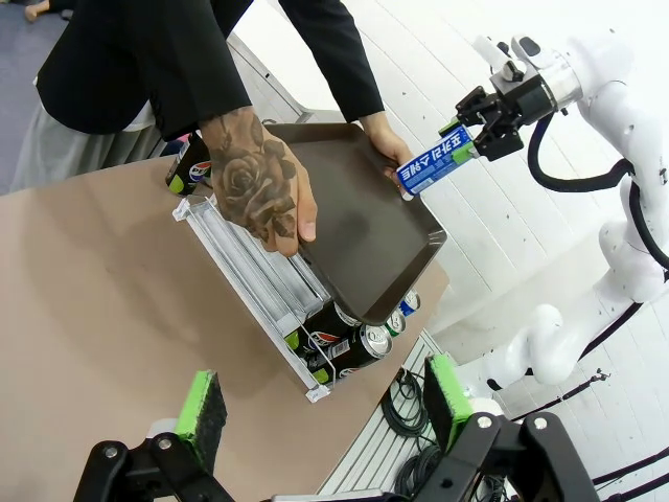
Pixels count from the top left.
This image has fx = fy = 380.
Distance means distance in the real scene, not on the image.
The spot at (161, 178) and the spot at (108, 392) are 37 cm apart.
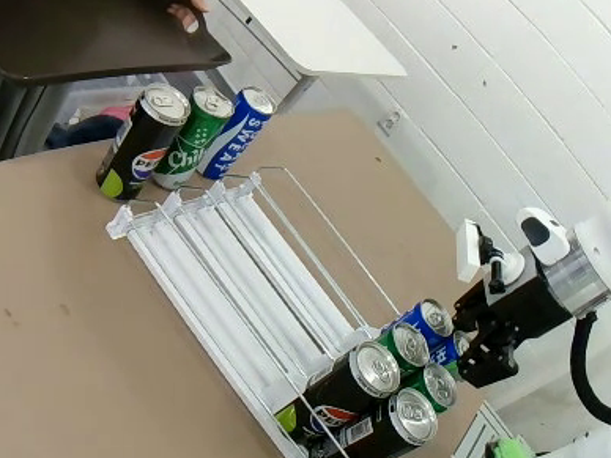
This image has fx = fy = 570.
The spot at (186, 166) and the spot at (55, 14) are 28 cm apart.
